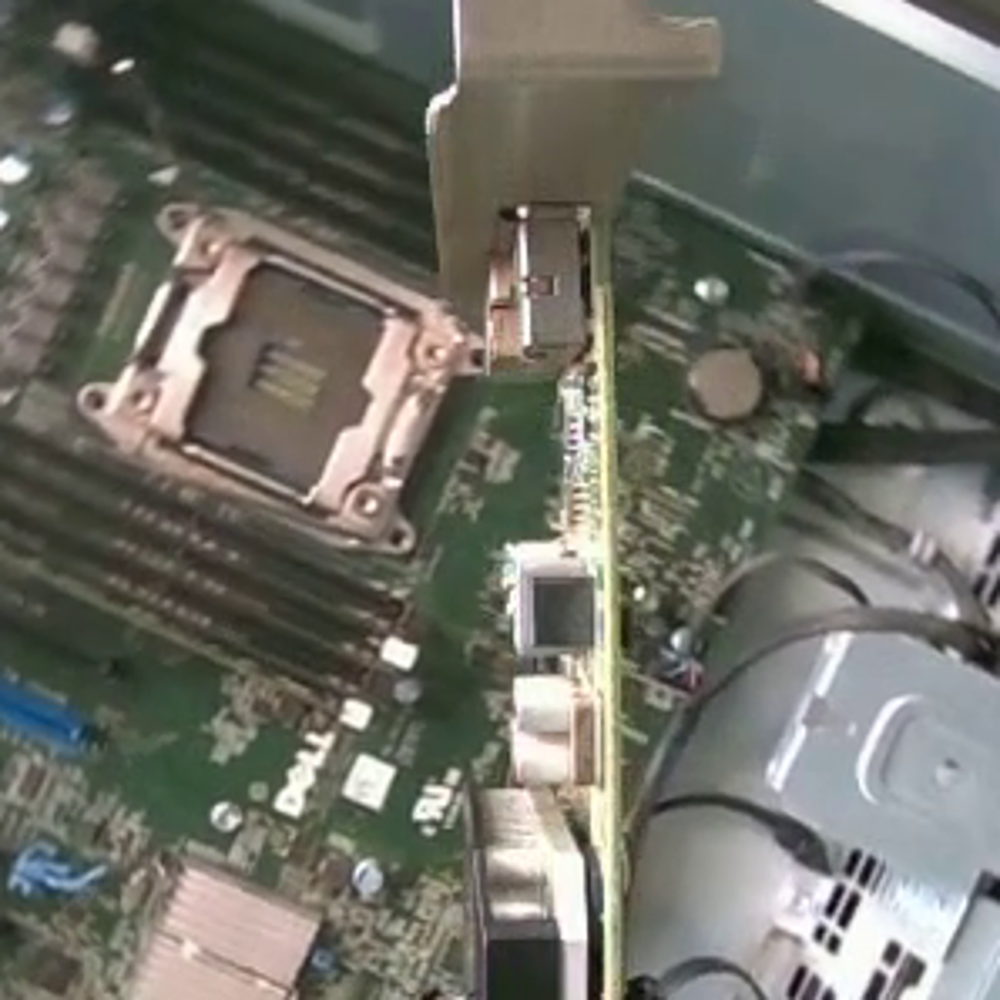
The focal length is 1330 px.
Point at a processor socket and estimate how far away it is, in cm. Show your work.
Pixel: (286, 377)
Endpoints: (146, 319), (427, 429)
Size in the image = sqrt((427 - 146)**2 + (429 - 319)**2) = 302 px
Physical size ~ 8.5 cm
Distance = focal length * physical size / size in the image = 1330 * 8.5 / 302 = 37.4 cm
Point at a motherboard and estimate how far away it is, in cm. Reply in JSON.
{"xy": [55, 709], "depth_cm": 36.9}
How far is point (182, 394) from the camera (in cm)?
36.9
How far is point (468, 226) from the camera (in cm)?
14.8
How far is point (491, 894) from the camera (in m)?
0.137
